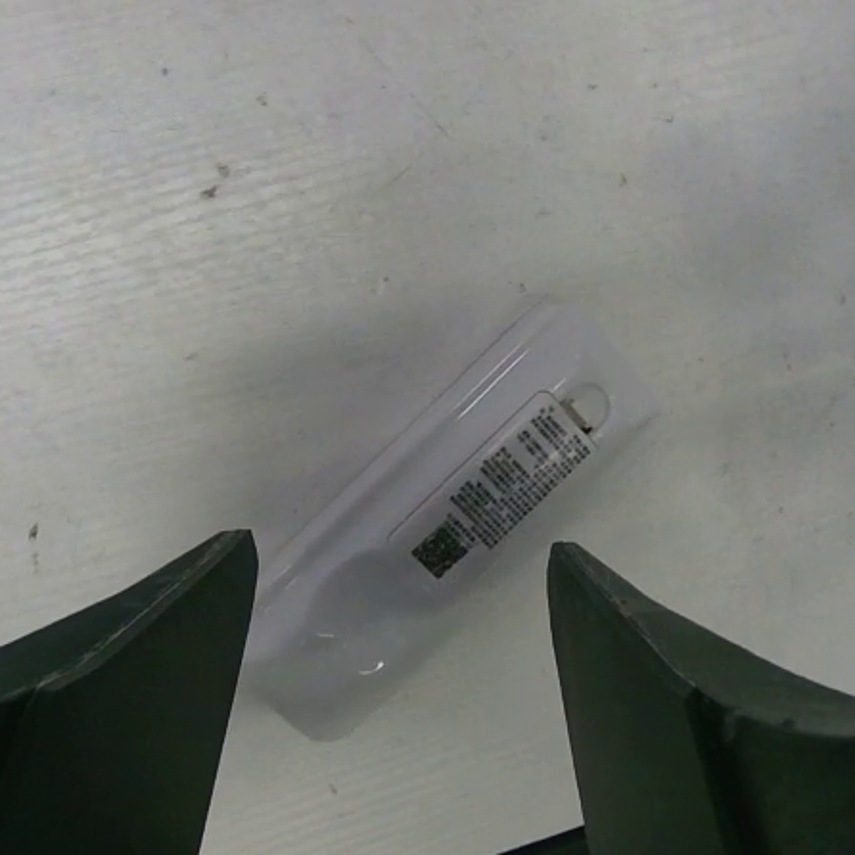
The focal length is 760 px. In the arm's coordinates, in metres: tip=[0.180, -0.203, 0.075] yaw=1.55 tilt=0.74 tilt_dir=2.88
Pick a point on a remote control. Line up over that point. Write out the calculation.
Remote control: at (457, 518)
Spot straight below the gripper: (371, 510)
Gap right in the image ≈ 0.021 m
Gap up in the image ≈ -0.003 m
Image right, in the arm's axes = (cos(yaw), sin(yaw)) = (cos(1.55), sin(1.55)) = (0.021, 1.000)
Image up, in the arm's axes = (-sin(yaw), cos(yaw)) = (-1.000, 0.021)
Move = gap right · image right + gap up · image up = 0.021 · (0.021, 1.000) + (-0.003) · (-1.000, 0.021) = (0.003, 0.021) m
Target = tip + move = (0.180, -0.203) + (0.003, 0.021) = (0.183, -0.182) m
Length of the move = √(0.003² + 0.021²) = 0.021 m
Lined up before the move (within 0.02 m)? 0.021 ≥ 0.02, so no
